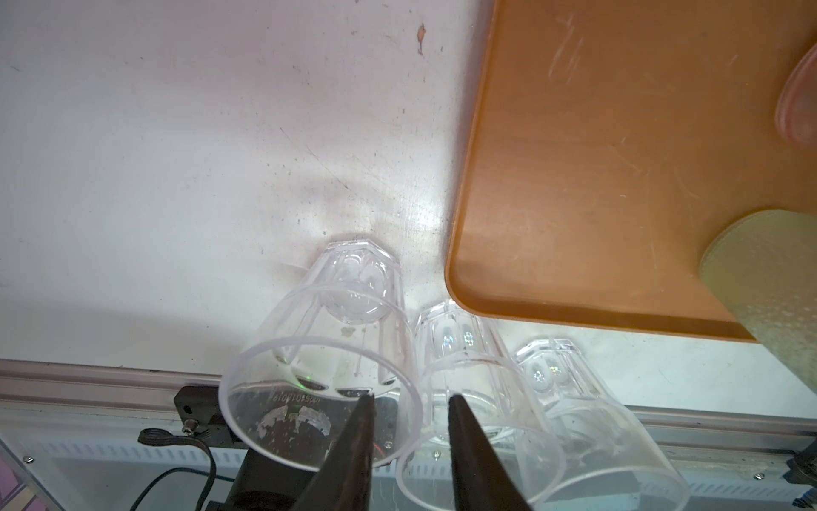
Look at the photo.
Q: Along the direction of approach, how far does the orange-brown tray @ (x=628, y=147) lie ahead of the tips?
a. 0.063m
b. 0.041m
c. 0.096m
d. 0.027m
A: c
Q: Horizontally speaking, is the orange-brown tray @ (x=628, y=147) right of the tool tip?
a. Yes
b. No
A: a
